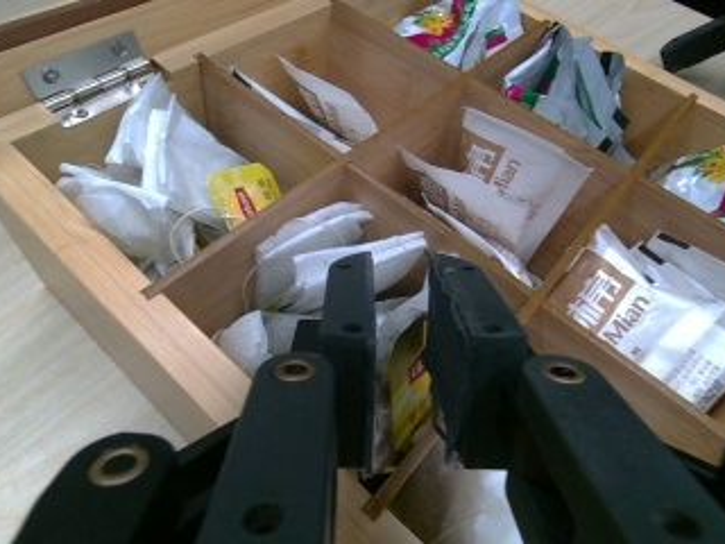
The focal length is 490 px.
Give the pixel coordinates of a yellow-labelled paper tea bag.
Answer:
(406, 386)

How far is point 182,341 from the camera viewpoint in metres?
0.11

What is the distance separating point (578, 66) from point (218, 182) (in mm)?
150

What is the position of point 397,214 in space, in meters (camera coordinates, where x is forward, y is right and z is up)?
(0.149, 0.011, 0.017)

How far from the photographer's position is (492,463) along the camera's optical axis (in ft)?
0.27

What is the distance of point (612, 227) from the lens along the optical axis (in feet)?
0.58

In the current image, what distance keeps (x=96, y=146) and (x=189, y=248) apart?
0.05 metres

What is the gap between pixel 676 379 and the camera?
0.16 meters

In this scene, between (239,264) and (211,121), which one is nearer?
(239,264)

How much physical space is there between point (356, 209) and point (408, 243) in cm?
2.2

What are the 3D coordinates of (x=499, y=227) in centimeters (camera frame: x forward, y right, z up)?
(17.4, 4.8, 1.6)

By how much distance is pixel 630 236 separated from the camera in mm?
175

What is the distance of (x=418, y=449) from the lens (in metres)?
0.09

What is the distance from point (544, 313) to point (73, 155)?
14.9cm

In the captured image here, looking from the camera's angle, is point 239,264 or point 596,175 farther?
point 596,175

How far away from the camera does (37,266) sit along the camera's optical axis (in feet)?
0.56

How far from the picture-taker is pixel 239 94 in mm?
169

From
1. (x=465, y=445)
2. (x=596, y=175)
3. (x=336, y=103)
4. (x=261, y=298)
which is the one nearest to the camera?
(x=465, y=445)
